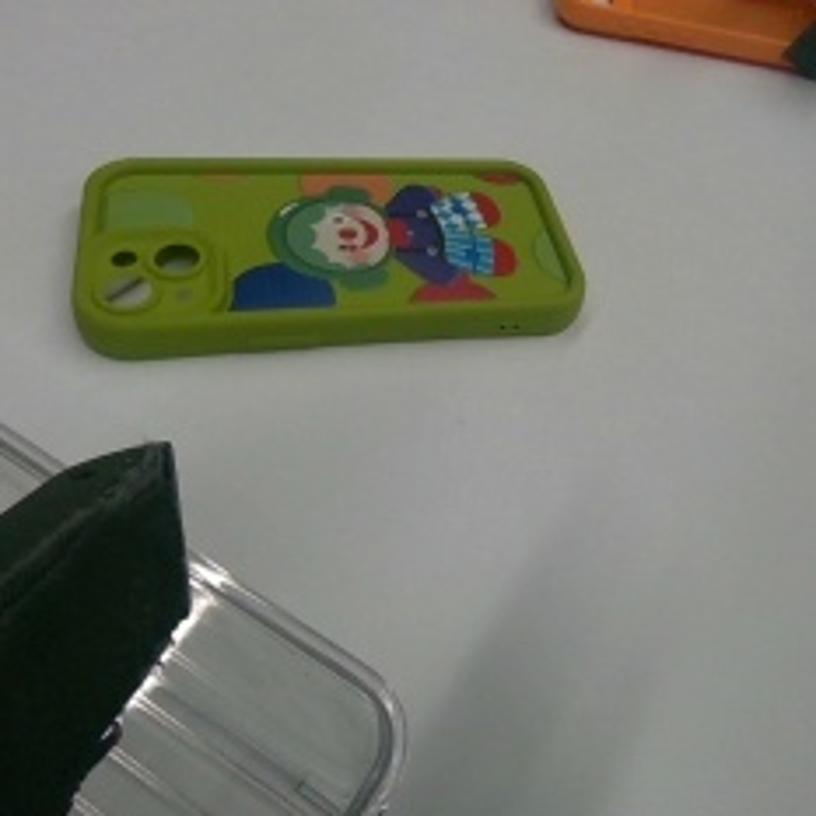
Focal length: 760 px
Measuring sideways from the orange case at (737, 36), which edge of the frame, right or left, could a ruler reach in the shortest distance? Right
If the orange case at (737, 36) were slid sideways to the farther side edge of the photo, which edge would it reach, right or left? Left
